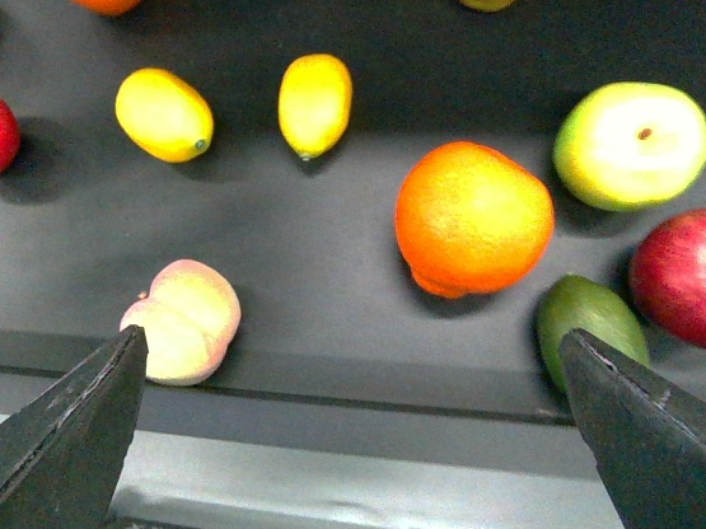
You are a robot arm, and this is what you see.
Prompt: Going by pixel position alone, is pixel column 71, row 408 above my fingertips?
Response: no

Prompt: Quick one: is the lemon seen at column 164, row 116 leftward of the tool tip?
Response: yes

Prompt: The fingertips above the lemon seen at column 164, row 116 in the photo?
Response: no

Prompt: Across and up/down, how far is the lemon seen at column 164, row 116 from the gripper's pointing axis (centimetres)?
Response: left: 11.3 centimetres, down: 4.2 centimetres

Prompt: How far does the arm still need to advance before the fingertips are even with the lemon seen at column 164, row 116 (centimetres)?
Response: 28.6 centimetres

